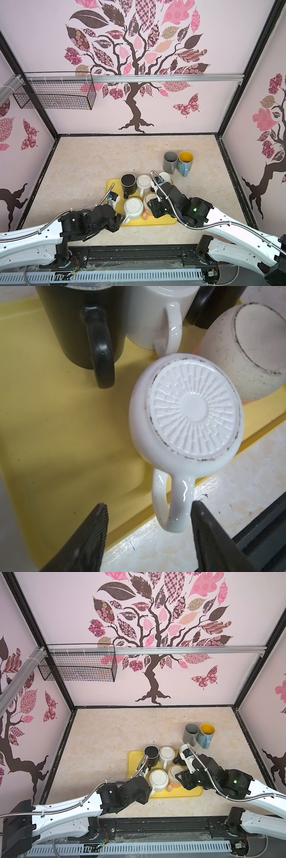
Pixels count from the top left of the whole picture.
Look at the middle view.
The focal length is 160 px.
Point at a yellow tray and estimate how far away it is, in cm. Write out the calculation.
Location: (40, 410)
Endpoints: (36, 298), (123, 537)
Span in the image = √((123 - 36)² + (537 - 298)²) = 254 px
True span ≈ 27.1 cm
Distance = focal length × true span / span in the image = 160 × 27.1 / 254 = 17.1 cm
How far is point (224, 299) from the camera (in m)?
0.209
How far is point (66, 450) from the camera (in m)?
0.171
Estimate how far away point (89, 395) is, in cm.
18.9
